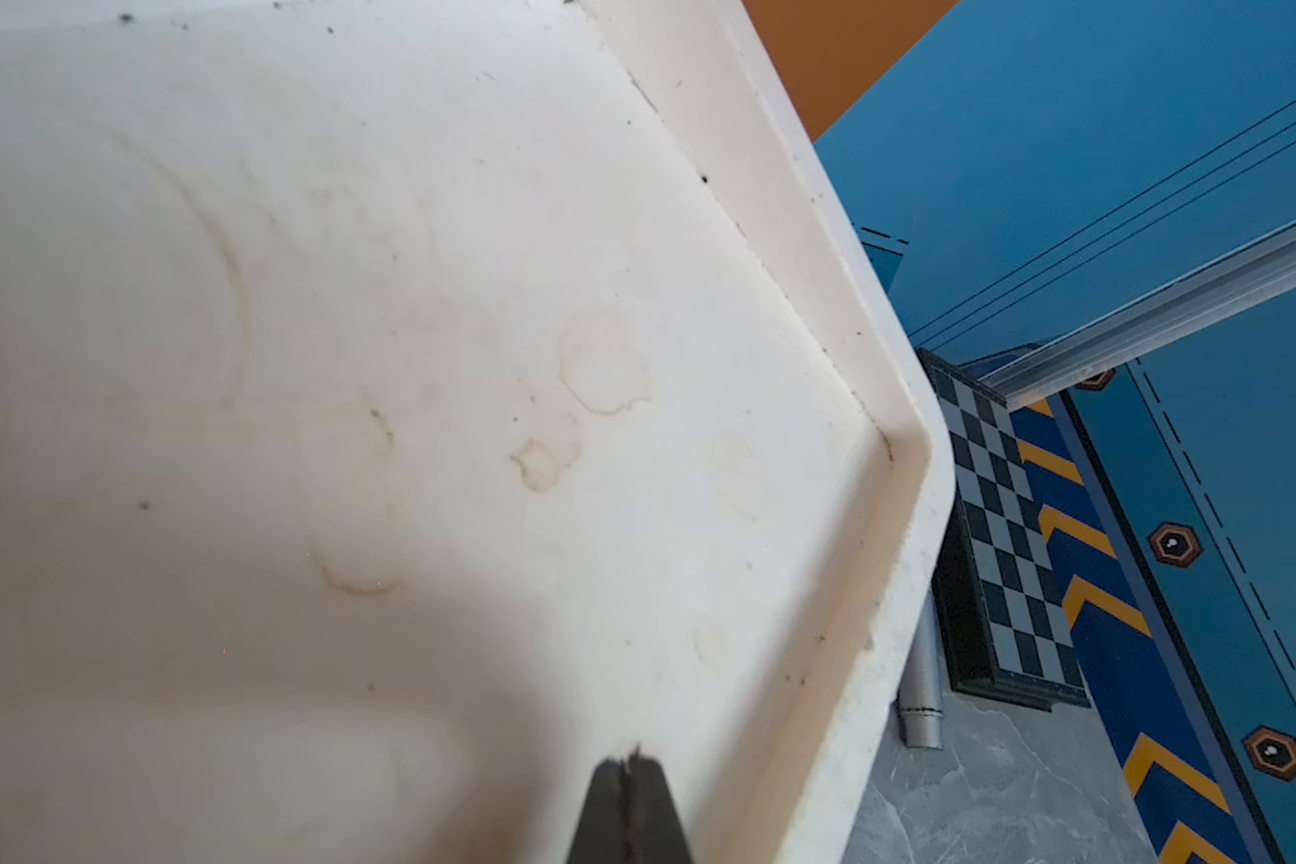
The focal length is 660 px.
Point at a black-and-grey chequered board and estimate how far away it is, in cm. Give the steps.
Pixel: (1035, 655)
Opposite edges: (968, 381), (1042, 681)
Size in the image = √((1042 - 968)² + (681 - 381)²) = 309 px
Physical size ≈ 30.0 cm
Depth = focal length × physical size / size in the image = 660 × 30.0 / 309 = 64.1 cm
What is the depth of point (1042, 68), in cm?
37.5
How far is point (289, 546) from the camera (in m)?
0.094
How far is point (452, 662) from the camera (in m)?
0.104
